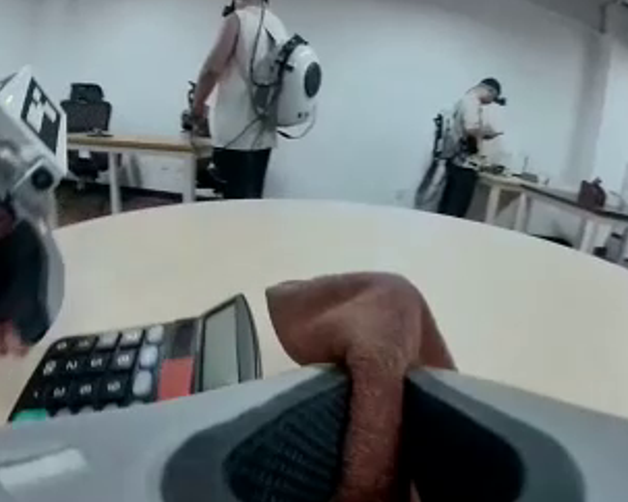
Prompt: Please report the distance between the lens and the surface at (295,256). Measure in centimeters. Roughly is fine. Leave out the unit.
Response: 43

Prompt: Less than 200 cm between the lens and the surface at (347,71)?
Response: No.

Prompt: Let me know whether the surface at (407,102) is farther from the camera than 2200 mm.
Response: Yes.

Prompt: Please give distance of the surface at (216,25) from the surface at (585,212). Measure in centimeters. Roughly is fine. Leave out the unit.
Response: 370

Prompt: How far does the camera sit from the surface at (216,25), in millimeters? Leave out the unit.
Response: 2855

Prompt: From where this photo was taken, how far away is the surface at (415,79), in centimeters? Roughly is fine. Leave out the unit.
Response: 273

